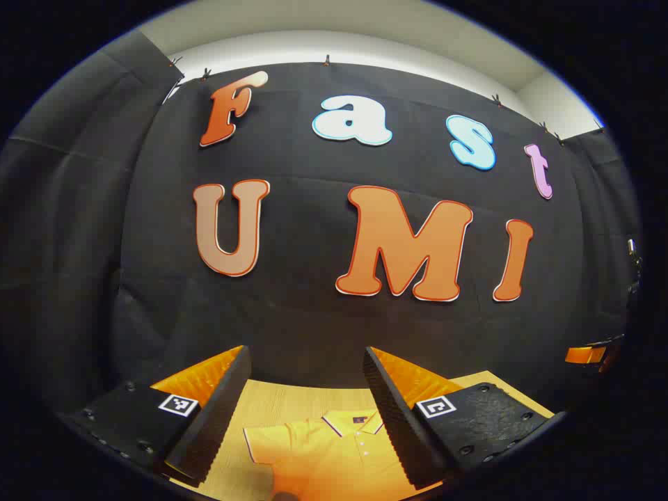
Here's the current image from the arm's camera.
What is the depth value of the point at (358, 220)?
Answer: Roughly 571 millimeters.
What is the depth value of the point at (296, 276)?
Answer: Roughly 589 millimeters.
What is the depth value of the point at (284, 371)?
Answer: Roughly 605 millimeters.
